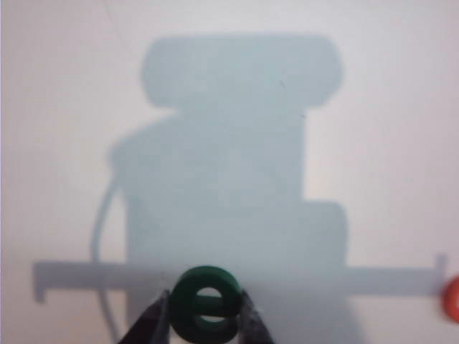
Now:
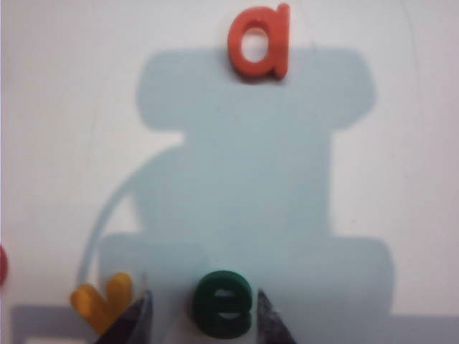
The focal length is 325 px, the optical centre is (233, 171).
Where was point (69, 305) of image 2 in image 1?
out of view
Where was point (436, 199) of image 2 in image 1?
out of view
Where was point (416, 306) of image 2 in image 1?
out of view
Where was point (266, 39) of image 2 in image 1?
out of view
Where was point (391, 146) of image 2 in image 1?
out of view
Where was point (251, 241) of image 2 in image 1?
out of view
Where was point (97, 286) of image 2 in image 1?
out of view
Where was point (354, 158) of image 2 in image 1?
out of view
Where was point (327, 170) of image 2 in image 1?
out of view
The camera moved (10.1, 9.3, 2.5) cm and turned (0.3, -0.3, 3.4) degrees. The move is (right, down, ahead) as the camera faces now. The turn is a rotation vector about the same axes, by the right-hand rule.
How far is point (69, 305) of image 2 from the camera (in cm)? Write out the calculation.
Match in image 1: out of view, so can't triangulate
Depth by eye ≈ 12.5 cm
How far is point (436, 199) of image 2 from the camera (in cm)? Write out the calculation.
Match in image 1: out of view, so can't triangulate
Depth by eye ≈ 11.6 cm
